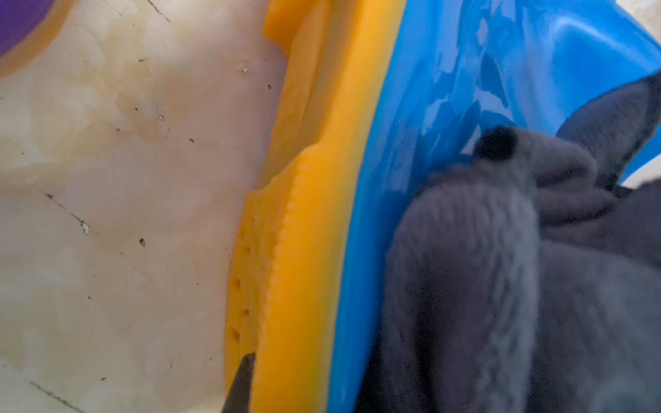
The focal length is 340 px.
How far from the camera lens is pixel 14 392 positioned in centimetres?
9.1

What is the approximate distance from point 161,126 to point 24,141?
0.136ft

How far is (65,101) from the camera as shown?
0.095 meters

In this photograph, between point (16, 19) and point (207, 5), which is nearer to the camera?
point (16, 19)

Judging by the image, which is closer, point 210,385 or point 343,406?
point 343,406

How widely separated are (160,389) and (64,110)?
9.5 cm

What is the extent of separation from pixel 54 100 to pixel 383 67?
101 millimetres

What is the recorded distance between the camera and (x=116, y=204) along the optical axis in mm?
105

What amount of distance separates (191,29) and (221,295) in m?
0.095

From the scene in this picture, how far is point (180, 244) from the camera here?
117 millimetres

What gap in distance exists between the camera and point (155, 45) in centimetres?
10.9

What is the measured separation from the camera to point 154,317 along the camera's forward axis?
0.113 m

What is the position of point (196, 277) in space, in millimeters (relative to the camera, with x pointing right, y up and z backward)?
(-51, -25, -121)

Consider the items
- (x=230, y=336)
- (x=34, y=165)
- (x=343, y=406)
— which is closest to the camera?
(x=343, y=406)

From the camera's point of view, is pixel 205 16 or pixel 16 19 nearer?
pixel 16 19

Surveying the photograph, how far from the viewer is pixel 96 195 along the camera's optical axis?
10.1cm

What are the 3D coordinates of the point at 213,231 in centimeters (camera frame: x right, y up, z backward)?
(-4.5, -0.9, -12.4)

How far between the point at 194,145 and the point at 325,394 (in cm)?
9.2

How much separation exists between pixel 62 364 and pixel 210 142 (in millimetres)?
84

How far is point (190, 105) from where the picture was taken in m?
0.117

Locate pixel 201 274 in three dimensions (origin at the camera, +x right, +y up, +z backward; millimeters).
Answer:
(-49, -24, -122)

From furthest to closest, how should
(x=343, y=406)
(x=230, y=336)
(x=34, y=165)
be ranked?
1. (x=230, y=336)
2. (x=34, y=165)
3. (x=343, y=406)

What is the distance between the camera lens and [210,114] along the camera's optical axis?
4.78 inches
